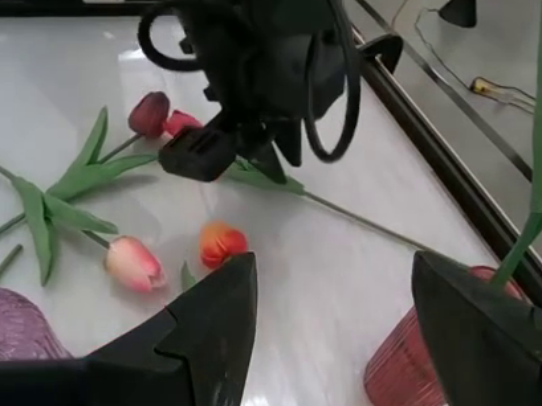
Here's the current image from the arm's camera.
**Moving at the same steady speed straight from the camera, which could the gripper reach first, the red vase or the red tulip at <147, 118>?**
the red vase

**Would `dist(the red tulip at <147, 118>) < dist(the red vase)` evaluate to true, with dist measured from the camera?**
no

**Slicing the image top to bottom at a point between the orange tulip at <224, 242> and the red vase, would the red vase be in the right or left half?**
right

**If the picture were flipped upside down, would the red vase be below the red tulip at <147, 118>?**
no

**With respect to the pink tulip at <133, 265>, does a leftward slide of the gripper in the camera image move it toward it or away from it?**
toward it

**The pink tulip at <133, 265> sits toward which compass direction, west or east, if this photo was taken with the camera level and looking south?**
east

